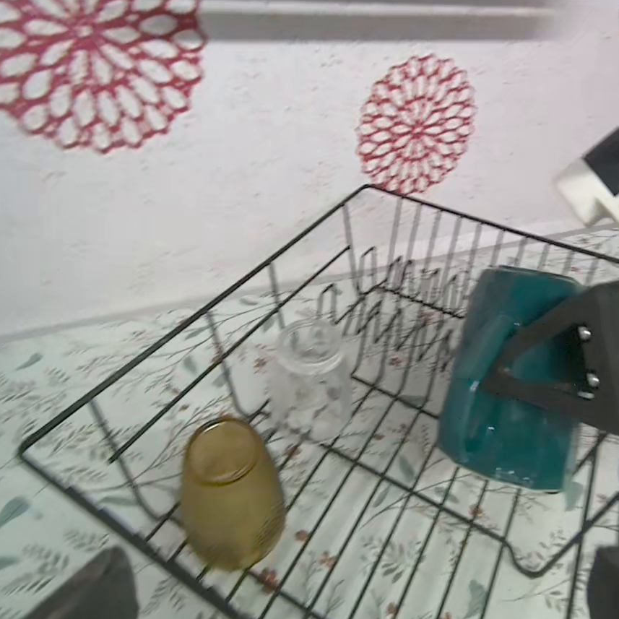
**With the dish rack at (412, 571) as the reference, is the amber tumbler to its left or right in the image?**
left

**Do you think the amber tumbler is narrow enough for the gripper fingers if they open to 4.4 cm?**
nope

